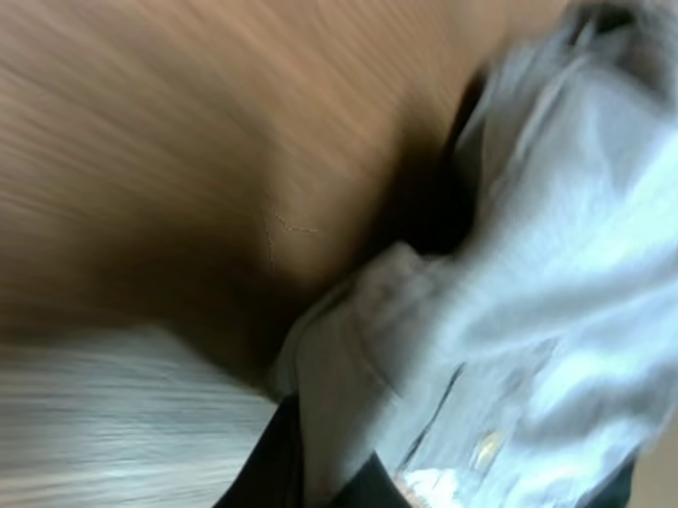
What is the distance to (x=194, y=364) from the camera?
10.5 cm

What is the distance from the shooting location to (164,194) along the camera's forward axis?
0.288 feet

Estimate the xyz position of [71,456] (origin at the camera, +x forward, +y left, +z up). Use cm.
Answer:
(9.0, 5.4, -4.1)

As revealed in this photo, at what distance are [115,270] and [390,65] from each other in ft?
0.28

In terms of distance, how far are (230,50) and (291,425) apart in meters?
0.07

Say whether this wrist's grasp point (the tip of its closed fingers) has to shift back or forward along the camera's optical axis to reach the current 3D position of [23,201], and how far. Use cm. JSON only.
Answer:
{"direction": "back", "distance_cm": 2.4}

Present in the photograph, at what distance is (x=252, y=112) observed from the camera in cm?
9.7

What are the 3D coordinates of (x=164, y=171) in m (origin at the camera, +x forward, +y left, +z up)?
(0.087, 0.034, 0.016)

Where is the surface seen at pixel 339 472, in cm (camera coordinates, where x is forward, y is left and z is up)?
(6.3, 0.0, -3.0)

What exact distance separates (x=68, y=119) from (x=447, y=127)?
0.373 feet

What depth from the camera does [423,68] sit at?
13.3cm

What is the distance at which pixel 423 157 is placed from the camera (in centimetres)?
14.6

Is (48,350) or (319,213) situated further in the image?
(319,213)

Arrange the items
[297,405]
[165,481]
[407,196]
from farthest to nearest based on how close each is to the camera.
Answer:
[407,196] > [165,481] > [297,405]

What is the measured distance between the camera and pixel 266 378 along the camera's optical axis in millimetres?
123

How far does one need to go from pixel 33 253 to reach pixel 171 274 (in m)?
0.03

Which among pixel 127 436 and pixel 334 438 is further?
pixel 127 436

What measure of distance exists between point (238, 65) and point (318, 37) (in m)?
0.02

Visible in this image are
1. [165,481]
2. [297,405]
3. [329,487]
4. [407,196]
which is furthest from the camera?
[407,196]

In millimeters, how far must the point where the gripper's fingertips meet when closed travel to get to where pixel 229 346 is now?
29

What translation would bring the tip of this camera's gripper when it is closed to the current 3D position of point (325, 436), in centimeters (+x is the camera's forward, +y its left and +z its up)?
(-2.2, -0.3, 0.5)

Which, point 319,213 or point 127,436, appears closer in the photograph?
point 127,436

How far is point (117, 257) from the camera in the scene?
8.5 cm

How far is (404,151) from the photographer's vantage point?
0.14 m

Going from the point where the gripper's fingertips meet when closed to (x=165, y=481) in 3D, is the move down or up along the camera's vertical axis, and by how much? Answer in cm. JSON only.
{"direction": "down", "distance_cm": 2.1}

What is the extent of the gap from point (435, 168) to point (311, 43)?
2.60 inches

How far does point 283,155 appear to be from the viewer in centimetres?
10.6
